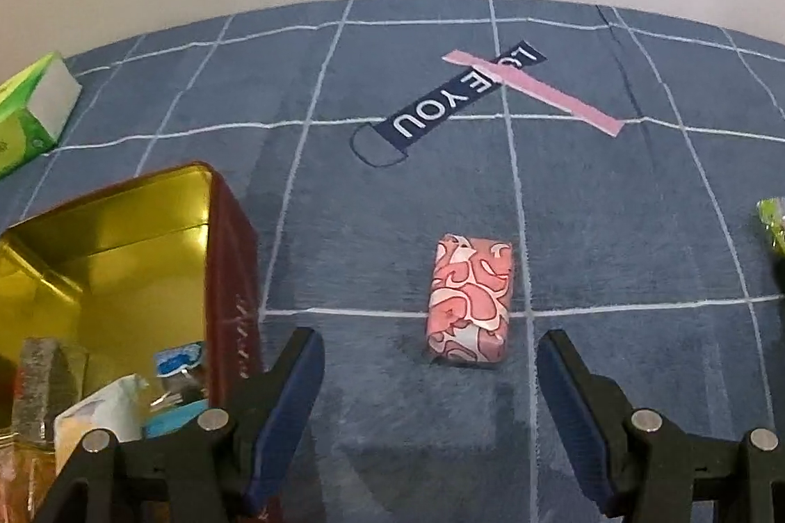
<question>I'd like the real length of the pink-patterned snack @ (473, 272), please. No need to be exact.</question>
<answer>5 cm.</answer>
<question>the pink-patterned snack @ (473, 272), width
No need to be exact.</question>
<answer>3 cm.</answer>
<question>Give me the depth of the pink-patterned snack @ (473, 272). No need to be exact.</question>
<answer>17 cm.</answer>
